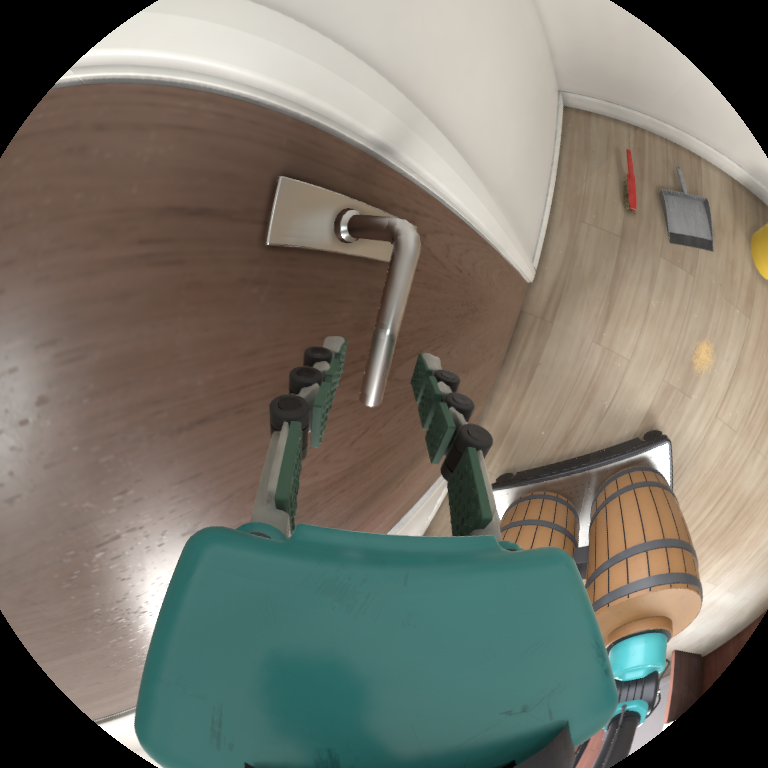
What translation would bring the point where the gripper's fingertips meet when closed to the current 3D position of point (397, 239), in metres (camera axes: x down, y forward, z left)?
(-0.076, -0.014, -0.010)

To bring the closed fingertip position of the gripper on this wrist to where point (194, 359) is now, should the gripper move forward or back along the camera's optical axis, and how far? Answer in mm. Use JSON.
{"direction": "back", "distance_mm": 27}

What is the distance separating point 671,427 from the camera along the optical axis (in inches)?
25.23

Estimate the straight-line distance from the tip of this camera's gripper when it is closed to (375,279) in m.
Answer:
0.11

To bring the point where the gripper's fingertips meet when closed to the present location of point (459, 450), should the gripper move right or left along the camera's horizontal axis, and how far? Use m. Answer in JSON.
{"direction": "right", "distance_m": 0.031}

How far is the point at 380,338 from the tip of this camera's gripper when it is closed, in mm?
23

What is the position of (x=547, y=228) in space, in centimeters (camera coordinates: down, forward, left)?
(-62.2, 80.8, -65.4)

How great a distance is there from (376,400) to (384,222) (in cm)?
11.5

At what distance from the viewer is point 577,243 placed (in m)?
0.75

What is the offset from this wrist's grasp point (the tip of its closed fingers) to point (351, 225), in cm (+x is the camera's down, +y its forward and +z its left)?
(-9.7, 0.1, 1.9)

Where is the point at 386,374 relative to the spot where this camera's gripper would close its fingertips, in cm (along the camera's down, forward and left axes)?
(-0.2, 2.4, -0.4)

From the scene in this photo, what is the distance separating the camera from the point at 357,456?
1.097 ft

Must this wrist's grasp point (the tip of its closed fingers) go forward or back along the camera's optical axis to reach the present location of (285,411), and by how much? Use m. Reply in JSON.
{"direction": "back", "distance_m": 0.063}

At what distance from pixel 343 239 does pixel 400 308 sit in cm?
6.6

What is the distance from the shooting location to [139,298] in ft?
0.28

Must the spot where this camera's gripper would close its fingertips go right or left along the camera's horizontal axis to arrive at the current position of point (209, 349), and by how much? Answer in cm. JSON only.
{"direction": "left", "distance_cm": 9.7}

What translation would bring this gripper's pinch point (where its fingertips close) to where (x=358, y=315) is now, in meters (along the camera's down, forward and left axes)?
(-0.054, 0.073, 0.020)

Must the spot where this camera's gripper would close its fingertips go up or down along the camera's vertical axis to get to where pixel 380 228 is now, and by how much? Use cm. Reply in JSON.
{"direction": "up", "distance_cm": 8.7}

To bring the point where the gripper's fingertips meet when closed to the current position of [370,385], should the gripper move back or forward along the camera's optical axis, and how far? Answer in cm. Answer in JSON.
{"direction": "forward", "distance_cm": 2.6}
